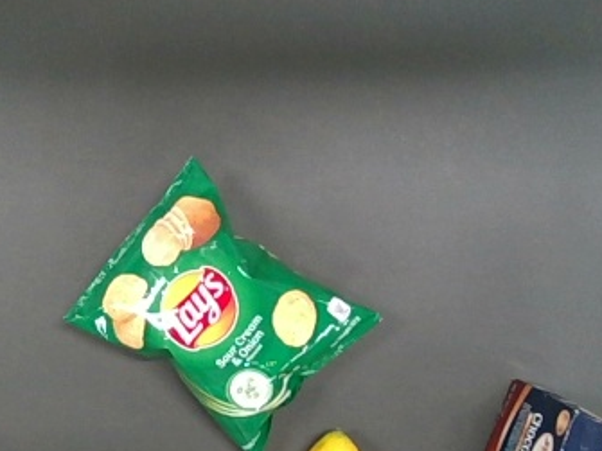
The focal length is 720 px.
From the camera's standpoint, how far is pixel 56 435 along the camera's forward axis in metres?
0.572

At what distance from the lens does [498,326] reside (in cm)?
61.4

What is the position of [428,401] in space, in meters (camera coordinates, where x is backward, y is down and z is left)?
(-0.610, 0.150, -0.108)

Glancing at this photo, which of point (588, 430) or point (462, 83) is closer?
point (588, 430)

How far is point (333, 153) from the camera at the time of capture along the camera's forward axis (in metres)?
0.599

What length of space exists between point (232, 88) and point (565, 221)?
297 mm

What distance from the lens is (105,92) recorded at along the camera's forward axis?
0.577 m

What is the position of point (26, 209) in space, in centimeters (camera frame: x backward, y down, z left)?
(-56.8, -1.4, 22.5)

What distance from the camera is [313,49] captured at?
59.6 centimetres

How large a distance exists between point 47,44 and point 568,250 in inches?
18.12

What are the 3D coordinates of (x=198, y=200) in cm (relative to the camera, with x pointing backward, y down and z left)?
(-55.7, -1.9, 8.0)

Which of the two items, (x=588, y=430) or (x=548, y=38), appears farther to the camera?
(x=548, y=38)

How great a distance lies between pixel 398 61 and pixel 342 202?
0.122m

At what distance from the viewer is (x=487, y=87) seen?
612 millimetres

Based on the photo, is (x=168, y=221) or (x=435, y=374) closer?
(x=168, y=221)

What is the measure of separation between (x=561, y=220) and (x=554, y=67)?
12.5 cm

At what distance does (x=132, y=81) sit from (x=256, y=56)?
0.337 feet

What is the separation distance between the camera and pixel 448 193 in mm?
609

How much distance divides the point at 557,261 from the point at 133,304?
352mm

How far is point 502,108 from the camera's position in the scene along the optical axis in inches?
24.16

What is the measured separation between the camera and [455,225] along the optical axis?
0.610 meters
